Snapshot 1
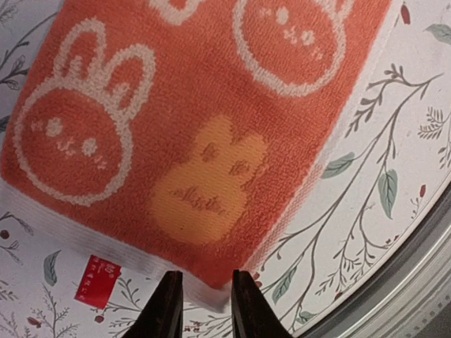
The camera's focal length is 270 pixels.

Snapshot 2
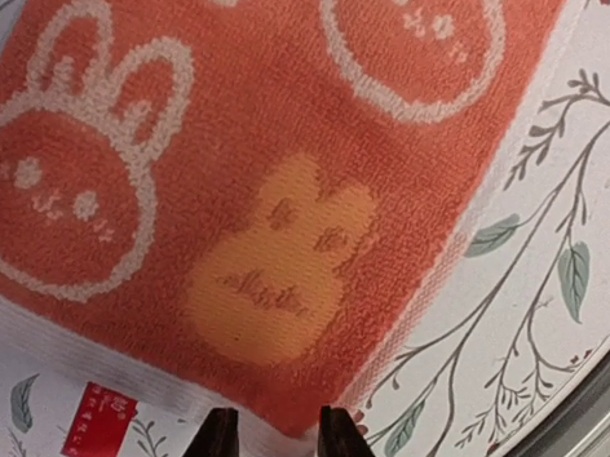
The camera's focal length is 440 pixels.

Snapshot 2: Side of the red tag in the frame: left.
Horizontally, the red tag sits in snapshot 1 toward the left.
